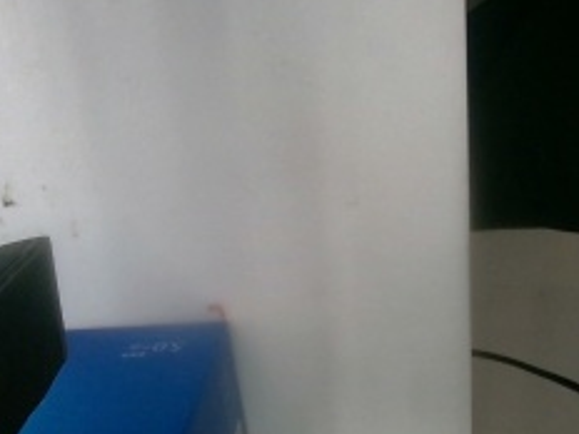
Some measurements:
**Distance, the surface at 390,88 to the surface at 365,352?**
Around 153 millimeters.

**Am I right that the surface at 545,360 is closer to the camera than the surface at 298,205, or not?**
no

**does the surface at 333,375 exceed 600 millimeters in distance from the camera**
no

**what depth is the surface at 477,273 at**
1032 millimeters, roughly.

**Compare the depth of the surface at 390,88 and the surface at 365,352. Which is farther?**
the surface at 365,352

**I want to know how far the surface at 333,375 is from the surface at 477,273.**
The distance is about 777 millimeters.

**Tell me how far into the scene the surface at 413,183 sits, measured from the camera.**
292 millimeters.

